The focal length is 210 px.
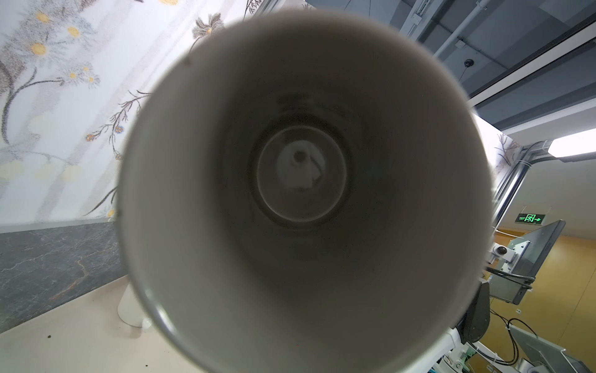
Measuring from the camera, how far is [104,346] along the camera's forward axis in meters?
0.33

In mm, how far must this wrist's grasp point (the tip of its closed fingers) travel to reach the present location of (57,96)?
617

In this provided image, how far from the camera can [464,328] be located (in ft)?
1.19

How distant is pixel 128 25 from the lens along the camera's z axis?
1.473 ft

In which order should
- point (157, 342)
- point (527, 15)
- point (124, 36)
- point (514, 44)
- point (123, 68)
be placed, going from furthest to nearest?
point (514, 44), point (527, 15), point (123, 68), point (124, 36), point (157, 342)

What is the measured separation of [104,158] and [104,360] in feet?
1.50

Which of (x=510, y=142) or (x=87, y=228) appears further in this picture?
(x=510, y=142)

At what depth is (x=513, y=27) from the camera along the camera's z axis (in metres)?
2.12

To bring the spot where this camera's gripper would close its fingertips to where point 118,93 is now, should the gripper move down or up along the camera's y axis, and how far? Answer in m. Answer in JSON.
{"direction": "up", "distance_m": 0.256}

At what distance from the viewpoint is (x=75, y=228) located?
507 mm

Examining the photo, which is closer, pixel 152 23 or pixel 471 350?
pixel 471 350

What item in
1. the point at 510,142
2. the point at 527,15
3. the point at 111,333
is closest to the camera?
the point at 111,333

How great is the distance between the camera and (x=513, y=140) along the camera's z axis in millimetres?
738

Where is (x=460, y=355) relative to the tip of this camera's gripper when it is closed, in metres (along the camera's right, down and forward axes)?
(0.266, 0.223, 0.261)

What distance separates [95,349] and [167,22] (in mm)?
642

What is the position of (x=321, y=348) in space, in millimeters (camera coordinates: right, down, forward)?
(5, 47, 63)

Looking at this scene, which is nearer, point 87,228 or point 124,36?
point 124,36

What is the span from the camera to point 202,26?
604 millimetres

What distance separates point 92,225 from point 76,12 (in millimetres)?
454

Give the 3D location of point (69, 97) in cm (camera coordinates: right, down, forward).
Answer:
(-48.2, -16.6, 42.7)

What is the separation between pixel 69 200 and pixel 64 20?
383 millimetres

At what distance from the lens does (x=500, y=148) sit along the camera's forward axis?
736mm

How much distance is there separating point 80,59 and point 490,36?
11.101 ft

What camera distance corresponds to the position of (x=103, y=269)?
455 mm

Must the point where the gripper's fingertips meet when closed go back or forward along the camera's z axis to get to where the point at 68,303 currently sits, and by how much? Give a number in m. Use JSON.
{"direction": "forward", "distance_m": 0.254}

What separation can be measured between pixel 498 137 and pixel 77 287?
3.992 feet

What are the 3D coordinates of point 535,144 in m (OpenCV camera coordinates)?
(0.773, -0.124, 0.697)
